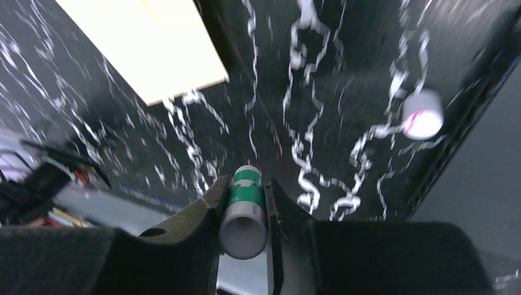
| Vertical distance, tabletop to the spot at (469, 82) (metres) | 0.000 |
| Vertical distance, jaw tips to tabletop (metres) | 0.084 |
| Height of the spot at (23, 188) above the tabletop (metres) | 0.077 |
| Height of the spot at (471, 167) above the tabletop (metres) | 0.025 |
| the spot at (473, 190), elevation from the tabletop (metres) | 0.026 |
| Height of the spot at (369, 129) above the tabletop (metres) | 0.000 |
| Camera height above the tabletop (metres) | 0.159 |
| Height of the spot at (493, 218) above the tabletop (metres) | 0.025 |
